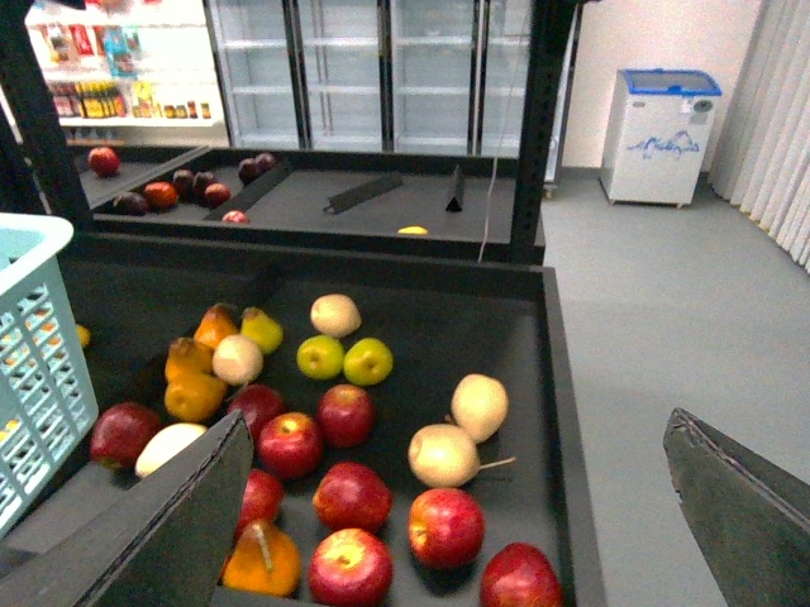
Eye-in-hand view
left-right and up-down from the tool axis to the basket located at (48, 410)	293mm to the left, then 199mm down
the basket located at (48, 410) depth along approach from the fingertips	227mm
